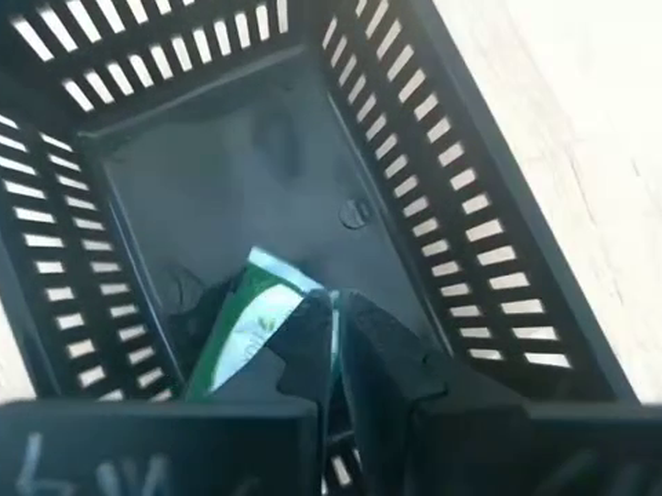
What distance is there between the tray at (x=54, y=248) and pixel (x=50, y=25)?
A: 12.3 centimetres B: 5.8 centimetres C: 2.8 centimetres
Answer: B: 5.8 centimetres
Looking at this photo, is pixel (x=193, y=46) or the tray at (x=54, y=248) farther from where the picture was taken?
A: pixel (x=193, y=46) B: the tray at (x=54, y=248)
Answer: A: pixel (x=193, y=46)
Depth reading at pixel (x=19, y=396)?
A: 13.2 centimetres B: 27.9 centimetres C: 2.9 centimetres D: 6.2 centimetres
Answer: A: 13.2 centimetres
how much deeper in the frame is pixel (x=413, y=254) than pixel (x=18, y=88)
A: 14.7 centimetres B: 3.8 centimetres C: 1.9 centimetres D: 7.5 centimetres
Answer: B: 3.8 centimetres
Looking at this photo, is pixel (x=417, y=221) farther from the camera than pixel (x=50, y=25)?
A: No B: Yes
Answer: B: Yes
Say the depth of pixel (x=138, y=329).
A: 18.4 centimetres B: 26.8 centimetres C: 12.6 centimetres
Answer: C: 12.6 centimetres
How distant is pixel (x=193, y=46) from pixel (x=18, y=88)?
A: 5.1 centimetres B: 2.7 centimetres C: 1.4 centimetres
Answer: A: 5.1 centimetres
